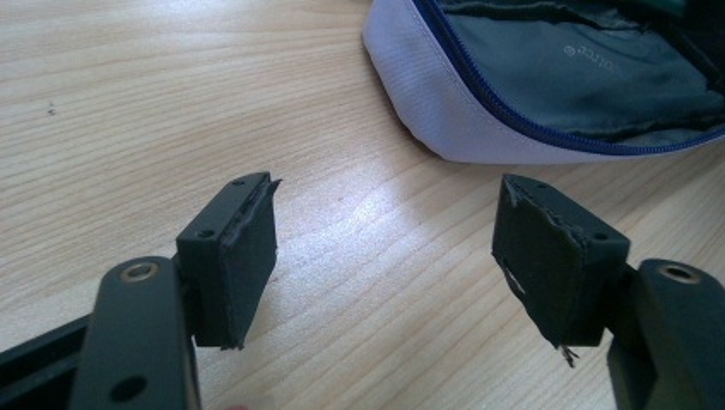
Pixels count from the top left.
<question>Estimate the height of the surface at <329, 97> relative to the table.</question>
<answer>approx. 0.0 in</answer>
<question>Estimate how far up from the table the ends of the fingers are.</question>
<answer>approx. 1.4 in</answer>
